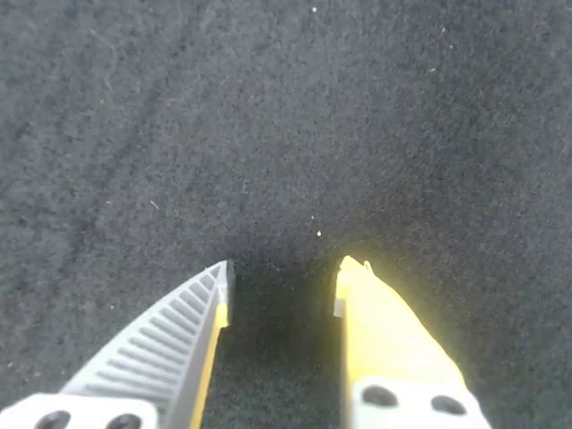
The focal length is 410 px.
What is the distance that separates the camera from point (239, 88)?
0.134 meters

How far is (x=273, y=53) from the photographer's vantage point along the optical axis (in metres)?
0.131

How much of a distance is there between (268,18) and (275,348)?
111 millimetres

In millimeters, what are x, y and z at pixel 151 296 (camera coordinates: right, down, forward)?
(-45, 32, 148)

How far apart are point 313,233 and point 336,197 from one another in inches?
0.58

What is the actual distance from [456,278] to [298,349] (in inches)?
2.41

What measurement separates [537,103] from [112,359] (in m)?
0.148

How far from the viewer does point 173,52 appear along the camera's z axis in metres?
0.133

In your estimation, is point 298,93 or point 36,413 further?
point 298,93

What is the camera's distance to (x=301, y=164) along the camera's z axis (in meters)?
0.138

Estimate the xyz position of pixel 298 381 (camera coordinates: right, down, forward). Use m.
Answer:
(0.008, 0.062, 0.147)

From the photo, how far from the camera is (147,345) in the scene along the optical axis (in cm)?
9.0

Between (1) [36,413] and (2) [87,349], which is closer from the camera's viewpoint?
(1) [36,413]

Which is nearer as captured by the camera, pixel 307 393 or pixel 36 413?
pixel 36 413

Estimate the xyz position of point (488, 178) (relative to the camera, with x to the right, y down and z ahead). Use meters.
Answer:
(0.072, -0.010, 0.139)

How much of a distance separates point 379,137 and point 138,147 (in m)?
0.081

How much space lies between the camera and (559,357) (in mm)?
150

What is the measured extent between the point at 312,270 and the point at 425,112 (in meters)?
0.065

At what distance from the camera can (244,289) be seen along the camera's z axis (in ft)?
0.466

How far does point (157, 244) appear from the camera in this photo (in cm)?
14.4

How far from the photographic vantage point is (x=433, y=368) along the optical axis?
80 millimetres
